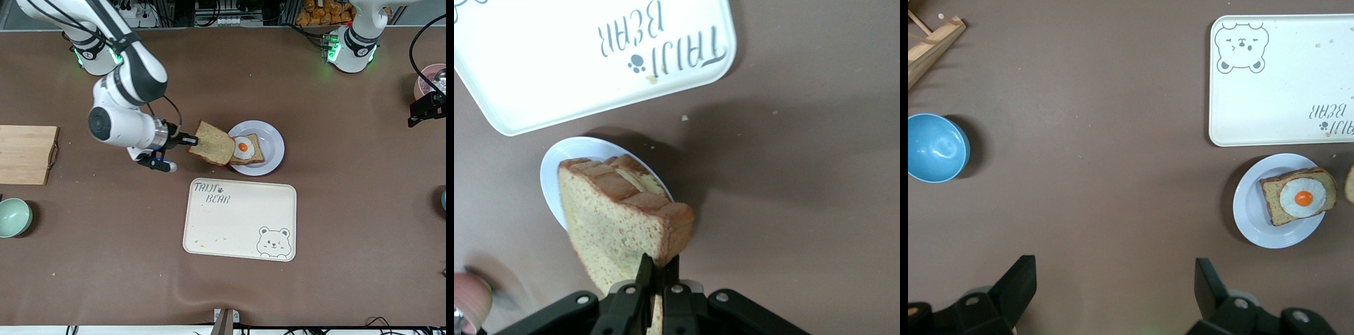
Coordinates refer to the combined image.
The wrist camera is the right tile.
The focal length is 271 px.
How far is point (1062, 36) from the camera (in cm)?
54.2
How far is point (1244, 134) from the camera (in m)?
0.596
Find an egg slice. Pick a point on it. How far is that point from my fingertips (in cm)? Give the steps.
Where the fingertips would meet: at (1116, 272), depth ~ 16.4 cm
Egg slice: at (1299, 197), depth ~ 57.4 cm
Forward = object depth - fingertip depth = 57.4 - 16.4 = 41.0 cm
Right of the fingertips ~ 36.7 cm
Down from the fingertips ~ -0.4 cm
Straight-line distance = sqrt(forward**2 + right**2 + down**2) = sqrt(41.0**2 + 36.7**2 + (-0.4)**2) = 55.0 cm
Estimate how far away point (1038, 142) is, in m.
0.577
